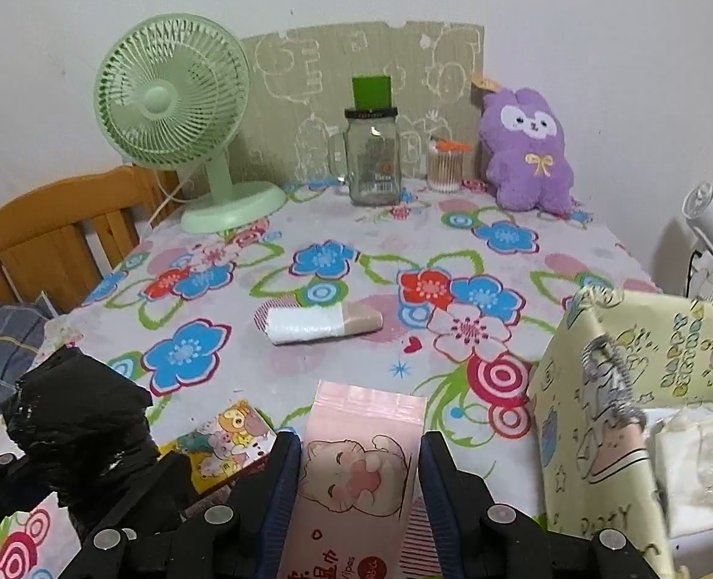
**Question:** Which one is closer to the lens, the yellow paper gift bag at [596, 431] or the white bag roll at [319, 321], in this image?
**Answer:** the yellow paper gift bag

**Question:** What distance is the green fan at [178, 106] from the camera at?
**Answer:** around 37.9 centimetres

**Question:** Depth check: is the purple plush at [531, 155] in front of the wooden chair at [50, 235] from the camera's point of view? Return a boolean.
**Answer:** true

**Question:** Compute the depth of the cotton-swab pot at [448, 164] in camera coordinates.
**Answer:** around 54.8 centimetres

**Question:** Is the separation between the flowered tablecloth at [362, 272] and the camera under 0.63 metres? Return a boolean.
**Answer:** true

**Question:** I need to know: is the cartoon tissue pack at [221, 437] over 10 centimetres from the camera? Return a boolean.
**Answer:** true

